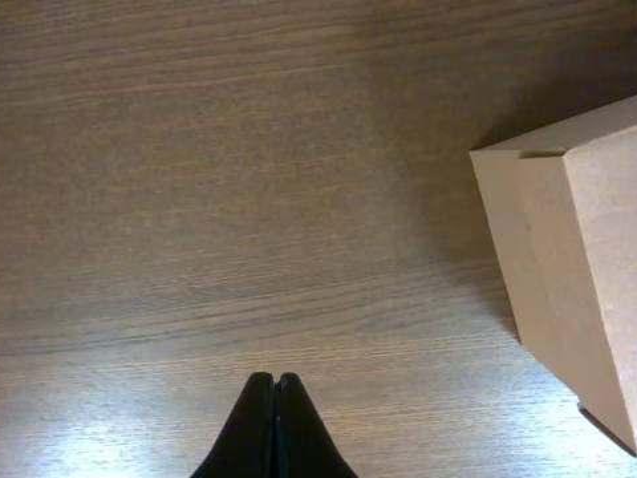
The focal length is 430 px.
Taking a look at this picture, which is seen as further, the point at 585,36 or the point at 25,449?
the point at 25,449

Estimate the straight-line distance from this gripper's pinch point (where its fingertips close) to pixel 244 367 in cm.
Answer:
21.0

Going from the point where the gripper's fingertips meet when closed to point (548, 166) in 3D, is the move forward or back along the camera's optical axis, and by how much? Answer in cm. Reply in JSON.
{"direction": "forward", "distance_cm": 8.7}

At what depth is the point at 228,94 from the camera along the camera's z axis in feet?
0.856

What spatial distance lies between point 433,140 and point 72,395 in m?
0.303

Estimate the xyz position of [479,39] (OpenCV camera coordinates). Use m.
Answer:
(0.093, -0.116, 0.258)

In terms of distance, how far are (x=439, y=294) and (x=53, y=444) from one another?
299 mm

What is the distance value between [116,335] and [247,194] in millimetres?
136

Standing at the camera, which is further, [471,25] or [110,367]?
[110,367]

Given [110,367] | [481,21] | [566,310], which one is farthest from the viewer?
[110,367]

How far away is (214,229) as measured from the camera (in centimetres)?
27.5

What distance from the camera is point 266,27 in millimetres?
254

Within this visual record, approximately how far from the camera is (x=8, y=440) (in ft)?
0.989

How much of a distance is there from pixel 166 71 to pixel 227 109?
4.4 cm

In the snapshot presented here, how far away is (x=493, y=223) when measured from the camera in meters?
0.271

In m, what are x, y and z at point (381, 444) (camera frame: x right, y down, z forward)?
(0.043, 0.143, 0.304)

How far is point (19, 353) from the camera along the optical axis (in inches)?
11.41

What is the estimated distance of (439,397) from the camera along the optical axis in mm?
298

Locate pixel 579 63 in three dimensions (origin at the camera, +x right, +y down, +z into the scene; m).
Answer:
(0.150, -0.102, 0.261)

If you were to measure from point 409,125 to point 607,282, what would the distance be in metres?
0.135

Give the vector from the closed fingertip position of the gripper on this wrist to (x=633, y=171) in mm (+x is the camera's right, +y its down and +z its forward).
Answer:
(125, -59, 74)

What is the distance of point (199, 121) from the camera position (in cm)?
26.3

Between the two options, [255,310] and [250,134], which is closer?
[250,134]

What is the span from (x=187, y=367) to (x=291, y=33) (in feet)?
0.745

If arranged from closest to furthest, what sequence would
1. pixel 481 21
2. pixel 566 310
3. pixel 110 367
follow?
pixel 566 310 → pixel 481 21 → pixel 110 367

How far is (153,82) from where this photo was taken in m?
0.259

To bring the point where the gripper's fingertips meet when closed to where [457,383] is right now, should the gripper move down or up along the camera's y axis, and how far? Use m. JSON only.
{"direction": "down", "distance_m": 0.063}
